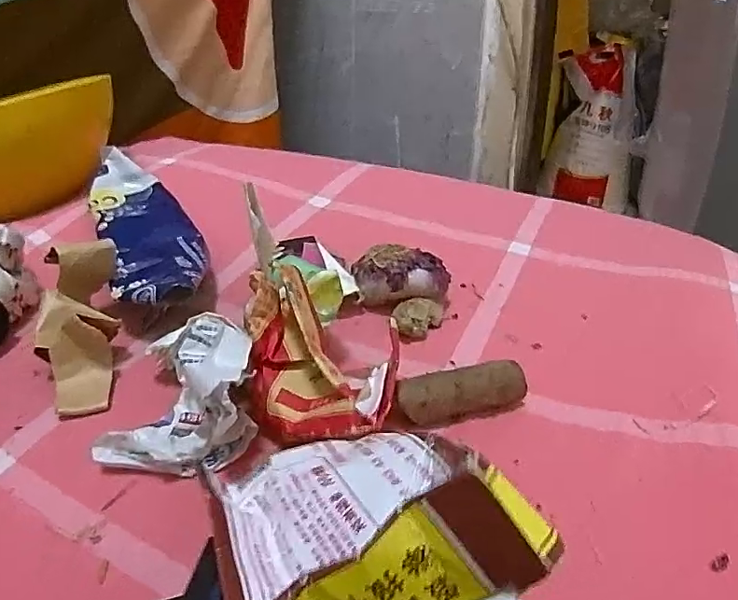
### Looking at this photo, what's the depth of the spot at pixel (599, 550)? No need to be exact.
12cm.

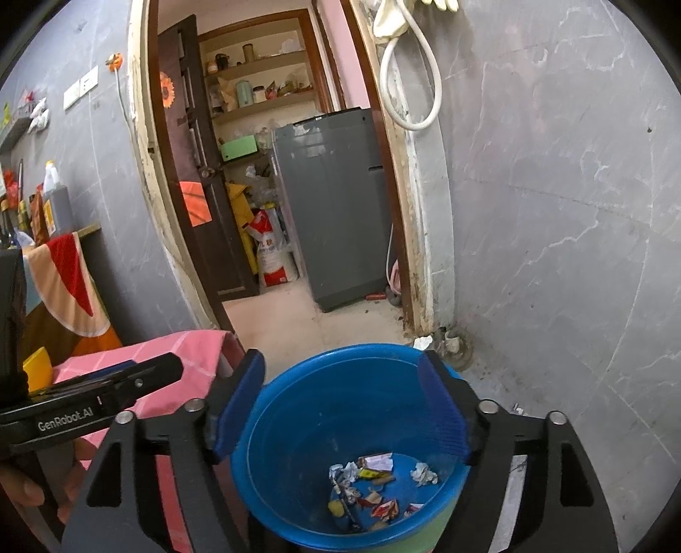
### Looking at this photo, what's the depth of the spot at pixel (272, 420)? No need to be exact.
29cm.

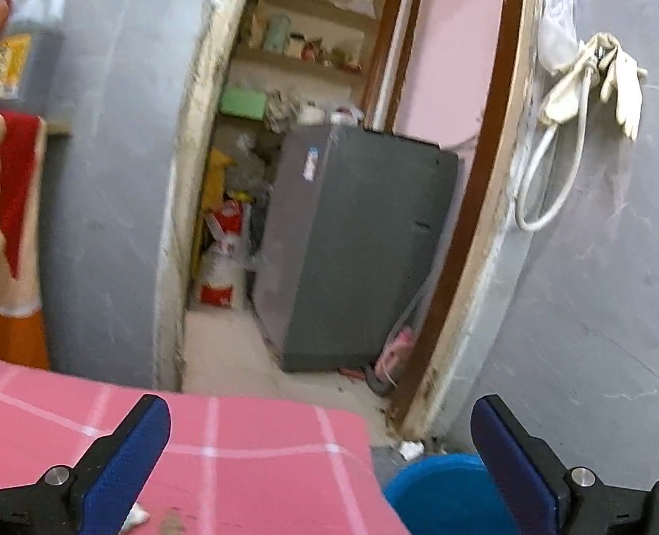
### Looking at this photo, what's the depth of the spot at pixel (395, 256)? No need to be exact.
115cm.

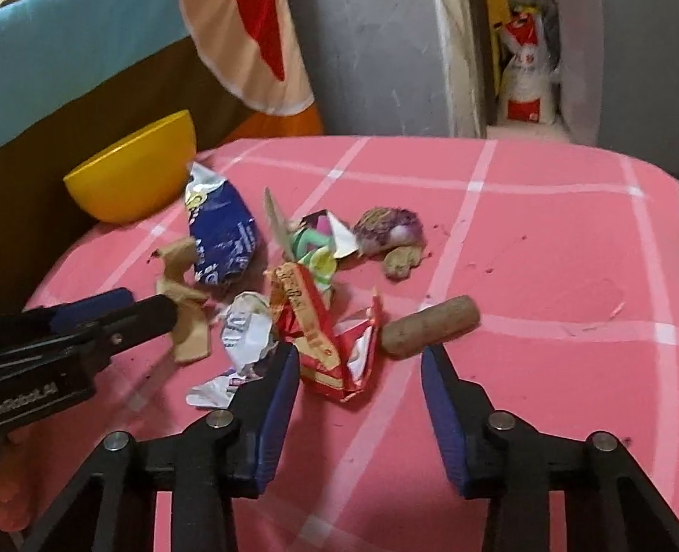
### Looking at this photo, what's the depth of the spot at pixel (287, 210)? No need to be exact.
23cm.

